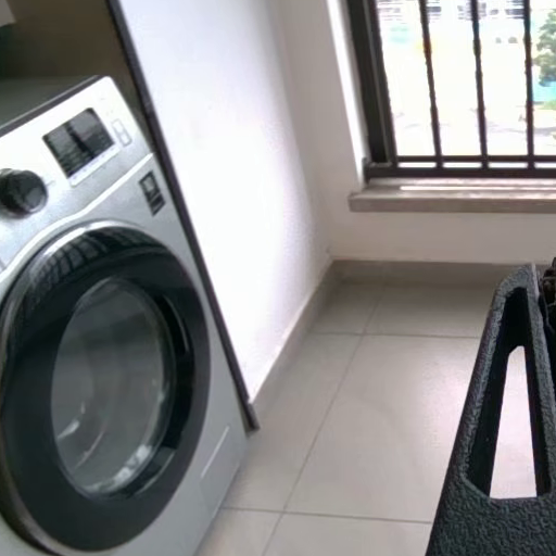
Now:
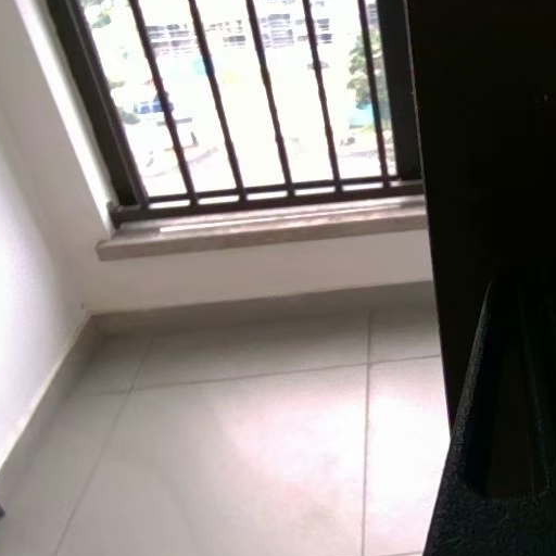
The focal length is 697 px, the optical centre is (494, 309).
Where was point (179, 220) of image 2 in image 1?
[423, 181]
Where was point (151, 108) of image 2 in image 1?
[418, 71]
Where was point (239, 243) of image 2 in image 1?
[476, 209]
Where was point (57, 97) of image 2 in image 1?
[339, 55]
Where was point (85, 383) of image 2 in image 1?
[324, 322]
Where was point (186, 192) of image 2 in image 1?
[433, 155]
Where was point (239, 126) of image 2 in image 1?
[491, 94]
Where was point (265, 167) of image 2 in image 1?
[511, 137]
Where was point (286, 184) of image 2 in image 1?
[528, 155]
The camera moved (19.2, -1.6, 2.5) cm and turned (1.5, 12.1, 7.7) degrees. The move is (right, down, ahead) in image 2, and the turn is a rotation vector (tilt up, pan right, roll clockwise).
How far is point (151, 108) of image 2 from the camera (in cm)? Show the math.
In image 1: (418, 71)
Lens distortion: small
Corrected for the turn = (418, 71) rotated by (-1.5, -12.1, -7.7) degrees = (233, 102)
Shift in x = 233 - 151 = 82 px
Pixels from centre = 233 - 494 = -261 px
Depth = (focal length * move right - pixels from centre * move ahead) / shift = (697 * 19.2 - (-261) * 2.5) / 82 = (13382.4 - (-652.5)) / 82 = 14034.9 / 82 = 171.2 cm
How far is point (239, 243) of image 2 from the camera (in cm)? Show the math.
In image 1: (476, 209)
Lens distortion: small
Corrected for the turn = (476, 209) rotated by (-1.5, -12.1, -7.7) degrees = (314, 238)
Shift in x = 314 - 239 = 75 px
Pixels from centre = 314 - 494 = -180 px
Depth = (focal length * move right - pixels from centre * move ahead) / shift = (697 * 19.2 - (-180) * 2.5) / 75 = (13382.4 - (-450)) / 75 = 13832.4 / 75 = 184.4 cm
